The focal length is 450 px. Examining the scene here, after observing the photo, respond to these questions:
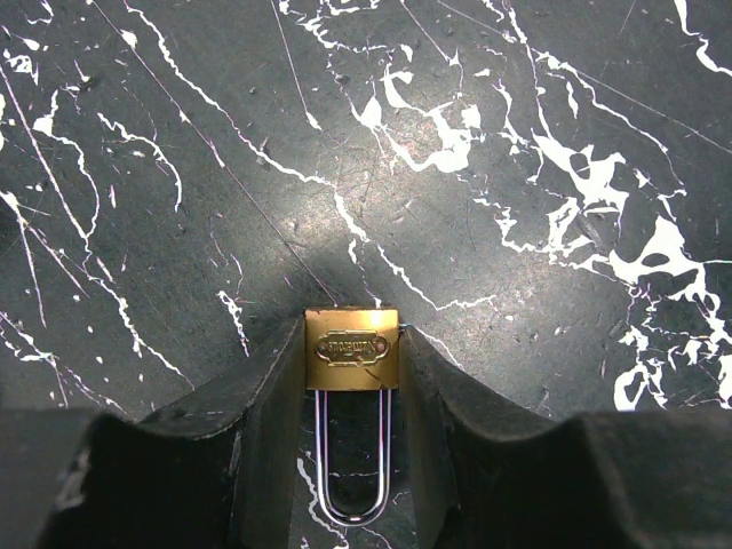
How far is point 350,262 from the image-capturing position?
5.94 inches

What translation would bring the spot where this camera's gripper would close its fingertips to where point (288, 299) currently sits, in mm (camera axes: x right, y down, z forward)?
(-21, -12, 1)

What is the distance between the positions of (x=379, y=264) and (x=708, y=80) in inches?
5.20

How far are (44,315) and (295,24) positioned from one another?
0.127m

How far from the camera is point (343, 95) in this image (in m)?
0.149

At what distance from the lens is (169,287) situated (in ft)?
0.487

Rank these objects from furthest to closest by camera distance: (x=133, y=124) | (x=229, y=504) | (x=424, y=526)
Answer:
(x=133, y=124), (x=424, y=526), (x=229, y=504)

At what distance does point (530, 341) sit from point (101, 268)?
14.7 cm

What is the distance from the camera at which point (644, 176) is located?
0.508 ft

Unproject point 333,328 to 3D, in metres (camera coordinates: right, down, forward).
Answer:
(-0.008, 0.016, 0.140)

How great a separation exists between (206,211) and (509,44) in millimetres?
117

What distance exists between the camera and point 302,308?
0.151m

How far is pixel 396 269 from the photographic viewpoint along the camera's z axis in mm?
152

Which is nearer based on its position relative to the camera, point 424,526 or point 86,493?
point 86,493

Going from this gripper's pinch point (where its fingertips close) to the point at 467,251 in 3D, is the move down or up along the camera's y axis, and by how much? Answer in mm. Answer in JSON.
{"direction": "up", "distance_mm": 28}

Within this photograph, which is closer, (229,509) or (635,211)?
(229,509)

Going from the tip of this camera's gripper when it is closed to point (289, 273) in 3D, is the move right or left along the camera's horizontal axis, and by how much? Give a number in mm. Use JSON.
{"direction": "left", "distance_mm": 21}

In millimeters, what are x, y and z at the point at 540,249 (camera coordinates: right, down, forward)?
(63, -10, 154)

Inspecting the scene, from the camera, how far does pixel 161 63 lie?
0.146 meters

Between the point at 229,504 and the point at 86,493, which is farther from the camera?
the point at 229,504

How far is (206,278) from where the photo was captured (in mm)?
149

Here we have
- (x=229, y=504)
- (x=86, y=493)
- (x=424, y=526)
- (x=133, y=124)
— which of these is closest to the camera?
(x=86, y=493)

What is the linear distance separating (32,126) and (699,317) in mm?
237

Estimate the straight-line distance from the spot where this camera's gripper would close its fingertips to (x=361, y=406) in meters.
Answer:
0.025

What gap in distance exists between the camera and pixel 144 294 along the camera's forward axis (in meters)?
0.148

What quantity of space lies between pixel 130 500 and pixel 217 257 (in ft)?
0.367

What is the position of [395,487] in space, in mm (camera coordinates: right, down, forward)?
(13, 73, 154)
